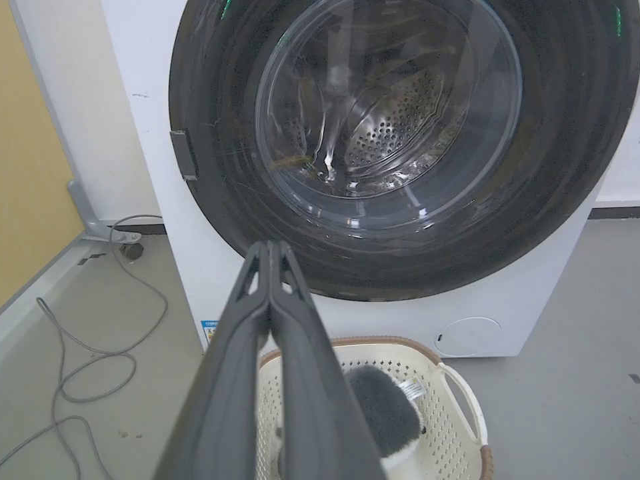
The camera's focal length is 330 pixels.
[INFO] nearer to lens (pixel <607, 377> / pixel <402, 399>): Pixel <402, 399>
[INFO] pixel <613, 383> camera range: 25.6 inches
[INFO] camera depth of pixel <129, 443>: 21.3 inches
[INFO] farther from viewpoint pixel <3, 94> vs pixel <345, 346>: Pixel <3, 94>
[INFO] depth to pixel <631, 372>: 26.3 inches
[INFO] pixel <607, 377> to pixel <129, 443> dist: 35.2 inches
